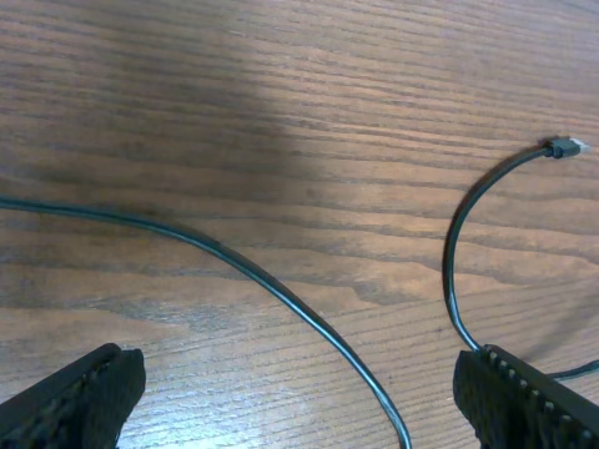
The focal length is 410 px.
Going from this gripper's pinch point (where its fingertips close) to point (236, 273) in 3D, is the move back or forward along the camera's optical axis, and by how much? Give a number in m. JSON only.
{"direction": "forward", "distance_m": 0.082}

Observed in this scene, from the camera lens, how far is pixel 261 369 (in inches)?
6.91

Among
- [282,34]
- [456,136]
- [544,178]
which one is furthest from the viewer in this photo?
[544,178]

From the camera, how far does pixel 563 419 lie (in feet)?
0.21

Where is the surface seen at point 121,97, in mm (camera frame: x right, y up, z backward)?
(-74, 53, -169)

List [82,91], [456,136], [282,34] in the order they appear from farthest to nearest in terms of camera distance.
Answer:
[456,136], [282,34], [82,91]

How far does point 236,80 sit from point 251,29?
0.03 m

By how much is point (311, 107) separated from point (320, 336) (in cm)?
11.1

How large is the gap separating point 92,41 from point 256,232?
0.344ft

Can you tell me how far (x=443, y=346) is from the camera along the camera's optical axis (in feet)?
0.70

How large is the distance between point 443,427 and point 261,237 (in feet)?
0.45

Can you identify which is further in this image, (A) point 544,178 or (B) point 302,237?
(A) point 544,178

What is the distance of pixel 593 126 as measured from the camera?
290 mm

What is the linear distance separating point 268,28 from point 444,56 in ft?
0.37

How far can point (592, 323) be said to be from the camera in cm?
26.0

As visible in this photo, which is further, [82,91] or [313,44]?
[313,44]

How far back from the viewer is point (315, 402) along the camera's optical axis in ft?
0.60

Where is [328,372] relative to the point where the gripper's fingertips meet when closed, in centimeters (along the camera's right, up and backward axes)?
(1.4, -3.5, -9.2)

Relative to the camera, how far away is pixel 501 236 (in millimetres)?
240

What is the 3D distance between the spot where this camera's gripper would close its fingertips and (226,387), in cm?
8.7

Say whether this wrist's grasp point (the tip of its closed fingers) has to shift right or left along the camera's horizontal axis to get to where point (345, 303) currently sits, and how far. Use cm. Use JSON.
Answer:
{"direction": "right", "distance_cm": 2.2}

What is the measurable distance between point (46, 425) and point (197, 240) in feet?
0.35

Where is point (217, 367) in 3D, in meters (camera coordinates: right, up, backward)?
(-0.034, -0.060, -0.169)

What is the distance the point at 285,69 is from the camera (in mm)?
200

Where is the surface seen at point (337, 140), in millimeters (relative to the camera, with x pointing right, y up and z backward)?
(19, 43, -206)

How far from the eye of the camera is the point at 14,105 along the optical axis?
154mm

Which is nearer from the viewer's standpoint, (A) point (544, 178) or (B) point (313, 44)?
(B) point (313, 44)
